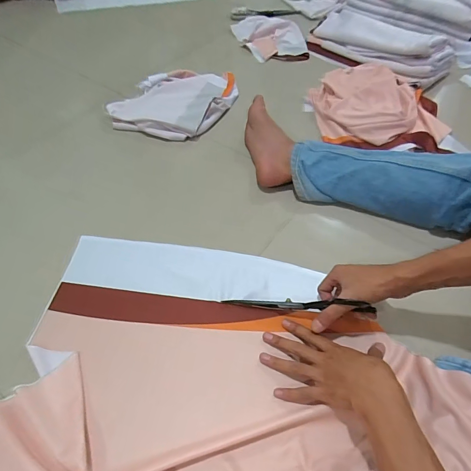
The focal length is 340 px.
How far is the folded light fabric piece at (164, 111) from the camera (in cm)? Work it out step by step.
Endpoints: (105, 106), (231, 106)
Physical size ~ 31.9 cm
Size in pixels = 231 - 105 = 126 px
Distance = focal length * physical size / size in pixels = 340 * 31.9 / 126 = 86.1 cm
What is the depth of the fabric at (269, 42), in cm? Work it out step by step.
Endpoints: (237, 40), (300, 29)
Physical size ~ 20.3 cm
Size in pixels = sqrt((300 - 237)**2 + (40 - 29)**2) = 64 px
Distance = focal length * physical size / size in pixels = 340 * 20.3 / 64 = 107.8 cm
